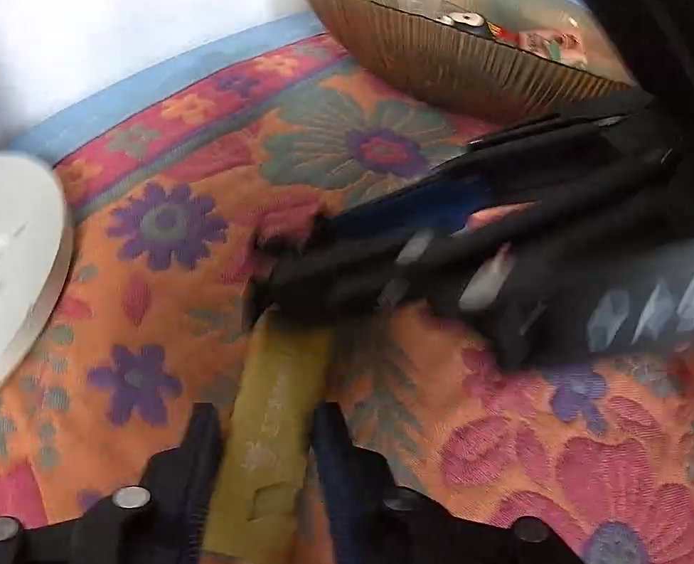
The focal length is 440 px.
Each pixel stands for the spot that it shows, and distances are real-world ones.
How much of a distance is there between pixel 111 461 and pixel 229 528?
0.046 meters

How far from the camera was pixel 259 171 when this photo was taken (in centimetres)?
19.7

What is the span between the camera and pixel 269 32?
1.051 ft

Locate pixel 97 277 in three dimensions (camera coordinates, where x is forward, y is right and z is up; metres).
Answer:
(0.148, -0.095, 0.003)

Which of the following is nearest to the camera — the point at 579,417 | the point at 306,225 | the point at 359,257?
the point at 359,257

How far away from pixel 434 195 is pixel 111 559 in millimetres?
129

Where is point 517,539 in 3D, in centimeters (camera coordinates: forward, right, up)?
(6.8, 3.5, -4.7)

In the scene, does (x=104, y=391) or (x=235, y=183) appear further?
(x=235, y=183)

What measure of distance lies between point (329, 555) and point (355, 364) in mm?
61

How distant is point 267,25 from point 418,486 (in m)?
0.371

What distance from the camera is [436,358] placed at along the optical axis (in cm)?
14.7

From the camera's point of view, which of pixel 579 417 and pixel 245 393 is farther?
pixel 579 417

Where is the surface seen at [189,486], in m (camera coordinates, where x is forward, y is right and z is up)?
(0.079, -0.031, -0.042)

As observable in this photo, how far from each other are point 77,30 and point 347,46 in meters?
0.182

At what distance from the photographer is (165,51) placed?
0.288 metres

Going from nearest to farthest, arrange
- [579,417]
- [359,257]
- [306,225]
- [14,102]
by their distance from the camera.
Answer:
[359,257]
[579,417]
[306,225]
[14,102]

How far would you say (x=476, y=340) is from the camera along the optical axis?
0.154m

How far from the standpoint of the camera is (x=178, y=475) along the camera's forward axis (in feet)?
0.266

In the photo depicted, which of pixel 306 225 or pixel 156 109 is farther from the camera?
pixel 156 109

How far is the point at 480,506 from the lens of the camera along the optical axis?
0.116 metres

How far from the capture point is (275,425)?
111 mm

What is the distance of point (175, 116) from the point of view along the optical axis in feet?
0.712

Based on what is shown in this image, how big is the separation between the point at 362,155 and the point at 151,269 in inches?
4.61
